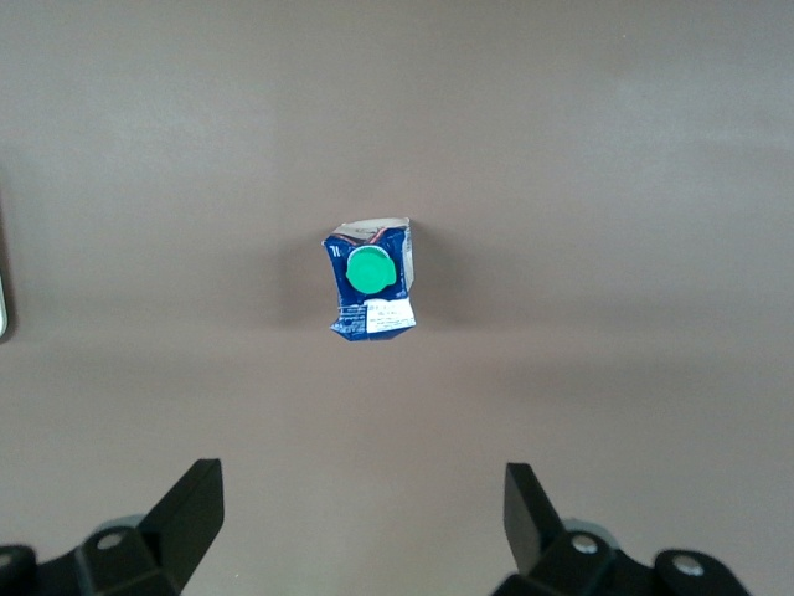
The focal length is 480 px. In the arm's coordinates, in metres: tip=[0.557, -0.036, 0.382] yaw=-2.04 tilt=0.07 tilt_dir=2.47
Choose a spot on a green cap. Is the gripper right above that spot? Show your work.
Green cap: at (370, 266)
Spot straight below the gripper: (386, 335)
Error right in the picture ~ -0.010 m
Error up in the picture ~ 0.050 m
Picture right, in the arm's axes = (cos(yaw), sin(yaw)) = (cos(-2.04), sin(-2.04)) = (-0.452, -0.892)
Picture up, in the arm's axes = (-sin(yaw), cos(yaw)) = (0.892, -0.452)
Move = error right * picture right + error up * picture up = -0.010 * (-0.452, -0.892) + 0.050 * (0.892, -0.452) = (0.049, -0.014) m
Goal = tip + move = (0.557, -0.036) + (0.049, -0.014) = (0.606, -0.050) m
Length of the move = sqrt(0.049**2 + (-0.014)**2) = 0.051 m
Lined up (within 0.02 m)? 0.051 >= 0.02, so no
